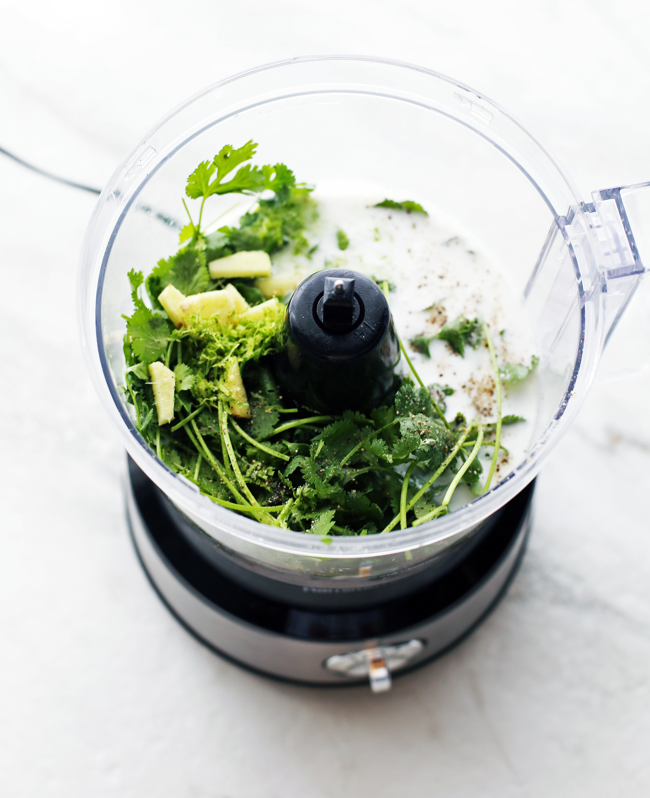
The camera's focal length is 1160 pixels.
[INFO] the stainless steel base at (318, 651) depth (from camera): 54cm
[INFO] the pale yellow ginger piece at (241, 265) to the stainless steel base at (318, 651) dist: 18cm
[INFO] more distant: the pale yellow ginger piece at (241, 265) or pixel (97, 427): pixel (97, 427)
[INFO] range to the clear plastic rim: 44cm
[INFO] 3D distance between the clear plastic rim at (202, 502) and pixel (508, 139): 22cm
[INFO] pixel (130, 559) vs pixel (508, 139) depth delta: 11cm
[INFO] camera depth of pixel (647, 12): 68cm
